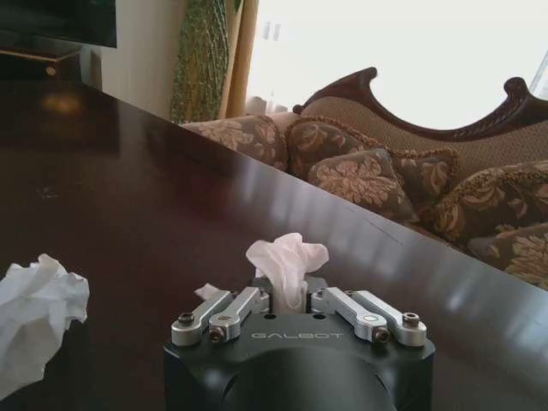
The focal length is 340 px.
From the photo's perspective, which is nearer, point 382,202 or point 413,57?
point 382,202

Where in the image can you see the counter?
[128, 181]

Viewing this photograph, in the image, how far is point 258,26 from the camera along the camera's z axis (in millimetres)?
2396

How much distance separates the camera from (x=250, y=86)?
258.0 centimetres

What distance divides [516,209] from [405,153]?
0.421 meters

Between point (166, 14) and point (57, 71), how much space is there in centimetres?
96.9

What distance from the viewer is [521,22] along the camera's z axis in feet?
5.215

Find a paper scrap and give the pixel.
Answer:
(286, 258)

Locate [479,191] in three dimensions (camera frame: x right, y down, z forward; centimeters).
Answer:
(70.6, -5.5, 112.1)

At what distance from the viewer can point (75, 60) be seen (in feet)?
6.717

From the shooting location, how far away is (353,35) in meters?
2.033

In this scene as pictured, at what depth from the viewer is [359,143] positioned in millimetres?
1385

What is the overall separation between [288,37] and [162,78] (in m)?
1.058

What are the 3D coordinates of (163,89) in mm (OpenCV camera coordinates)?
(-868, -956, 2700)

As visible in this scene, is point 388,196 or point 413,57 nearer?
point 388,196

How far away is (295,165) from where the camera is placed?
148.6cm

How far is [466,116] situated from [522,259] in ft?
3.781

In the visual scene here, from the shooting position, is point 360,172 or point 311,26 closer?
point 360,172

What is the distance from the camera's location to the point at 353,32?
2.028 m
